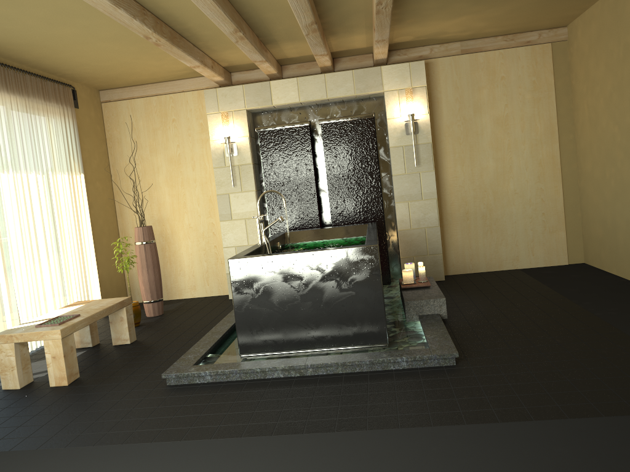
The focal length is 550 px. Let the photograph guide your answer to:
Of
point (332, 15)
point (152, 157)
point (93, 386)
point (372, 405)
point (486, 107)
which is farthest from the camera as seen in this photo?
point (152, 157)

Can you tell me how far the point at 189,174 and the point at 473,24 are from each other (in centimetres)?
361

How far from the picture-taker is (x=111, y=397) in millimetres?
3479

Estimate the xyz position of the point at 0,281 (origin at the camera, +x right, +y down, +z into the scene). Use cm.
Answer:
(-262, 45, 454)

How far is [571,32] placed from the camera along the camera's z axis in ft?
19.5

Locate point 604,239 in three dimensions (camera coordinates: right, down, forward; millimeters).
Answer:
(2978, 127, 5613)

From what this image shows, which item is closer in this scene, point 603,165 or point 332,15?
point 332,15

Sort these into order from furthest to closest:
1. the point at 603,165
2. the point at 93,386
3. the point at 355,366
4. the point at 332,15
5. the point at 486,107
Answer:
1. the point at 486,107
2. the point at 603,165
3. the point at 332,15
4. the point at 93,386
5. the point at 355,366

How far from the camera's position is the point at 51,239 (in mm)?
5319

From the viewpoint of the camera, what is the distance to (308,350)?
3857 mm

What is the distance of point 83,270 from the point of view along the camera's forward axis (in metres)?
5.85

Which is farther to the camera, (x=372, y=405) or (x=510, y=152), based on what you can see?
(x=510, y=152)

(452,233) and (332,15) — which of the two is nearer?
(332,15)

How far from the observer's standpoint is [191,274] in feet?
22.1

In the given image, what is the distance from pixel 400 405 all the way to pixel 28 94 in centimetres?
452

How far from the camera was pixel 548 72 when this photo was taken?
6096 millimetres

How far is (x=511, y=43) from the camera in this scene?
20.0ft

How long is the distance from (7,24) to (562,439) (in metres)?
4.52

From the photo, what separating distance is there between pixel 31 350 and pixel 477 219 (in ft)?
15.7

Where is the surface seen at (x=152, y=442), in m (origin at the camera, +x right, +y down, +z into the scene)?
(-0.82, 1.08, 2.75)

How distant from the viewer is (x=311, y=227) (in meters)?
6.21

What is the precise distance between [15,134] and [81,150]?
3.86ft

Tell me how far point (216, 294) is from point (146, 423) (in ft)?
12.3
